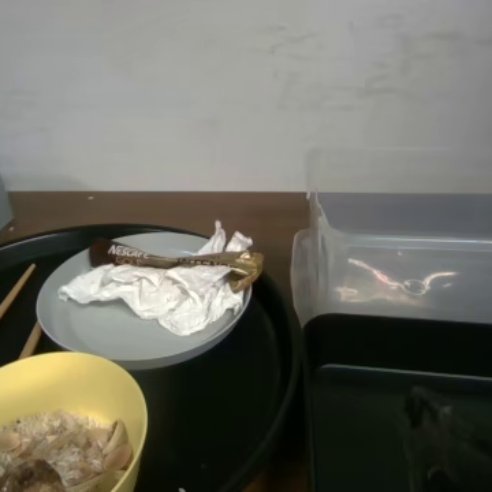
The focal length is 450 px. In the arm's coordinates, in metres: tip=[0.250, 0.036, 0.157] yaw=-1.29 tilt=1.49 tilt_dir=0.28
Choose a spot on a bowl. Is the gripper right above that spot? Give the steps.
Bowl: pixel (119, 405)
Spot straight below the gripper: below the picture
Offset right in the picture ≈ -0.050 m
Offset up in the picture ≈ 0.125 m
Picture right, in the arm's axes = (cos(yaw), sin(yaw)) = (cos(-1.29), sin(-1.29)) = (0.277, -0.961)
Picture up, in the arm's axes = (-sin(yaw), cos(yaw)) = (0.961, 0.277)
Move = offset right · picture right + offset up · picture up = -0.050 · (0.277, -0.961) + 0.125 · (0.961, 0.277) = (0.106, 0.083) m
New position = tip + move = (0.250, 0.036) + (0.106, 0.083) = (0.356, 0.119) m
Length of the move = √(0.106² + 0.083²) = 0.135 m
Lined up (within 0.02 m)? 0.135 ≥ 0.02, so no
